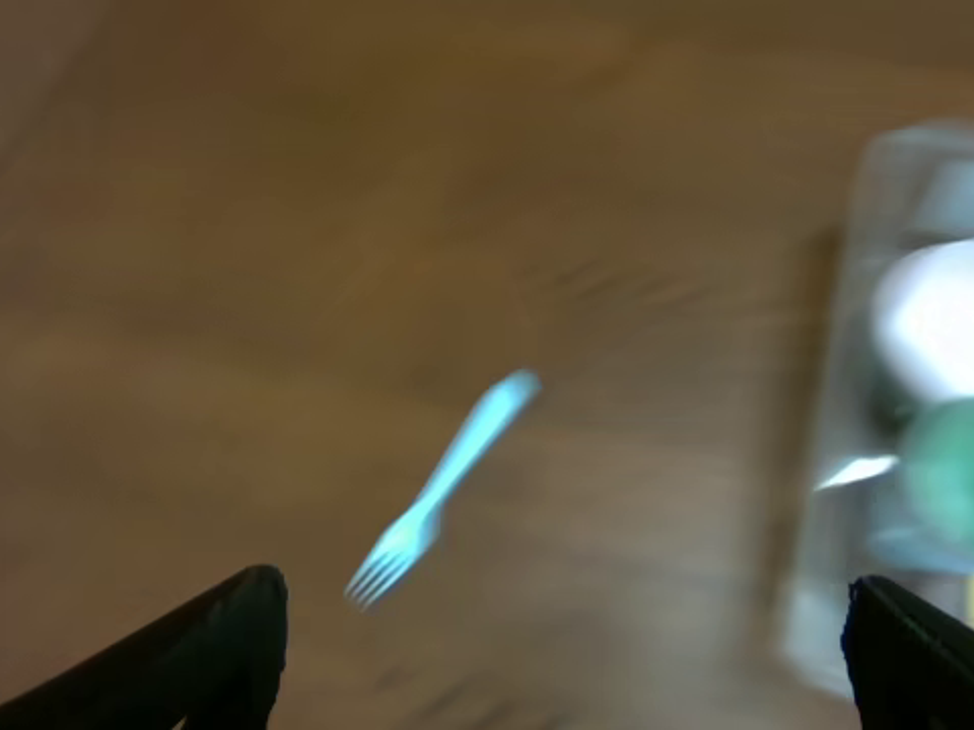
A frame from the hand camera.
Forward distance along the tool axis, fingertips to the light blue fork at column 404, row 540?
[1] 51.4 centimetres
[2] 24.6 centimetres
2
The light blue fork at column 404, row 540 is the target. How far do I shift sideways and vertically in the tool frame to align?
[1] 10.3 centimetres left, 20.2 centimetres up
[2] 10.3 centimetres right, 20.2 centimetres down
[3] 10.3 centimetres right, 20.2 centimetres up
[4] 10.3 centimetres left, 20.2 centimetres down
4
